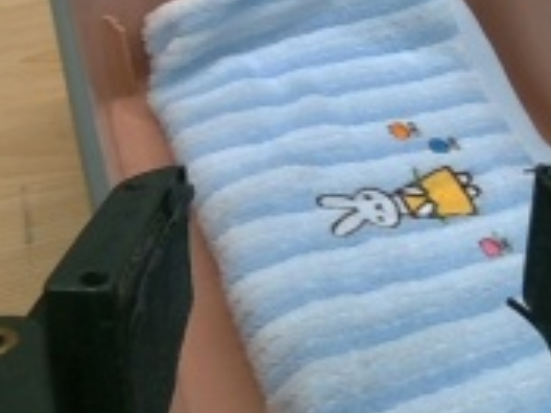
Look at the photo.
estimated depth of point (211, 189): 23.9 cm
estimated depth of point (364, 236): 23.1 cm
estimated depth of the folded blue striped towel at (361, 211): 23.7 cm
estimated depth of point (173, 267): 9.3 cm
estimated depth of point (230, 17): 27.6 cm
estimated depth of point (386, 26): 29.0 cm
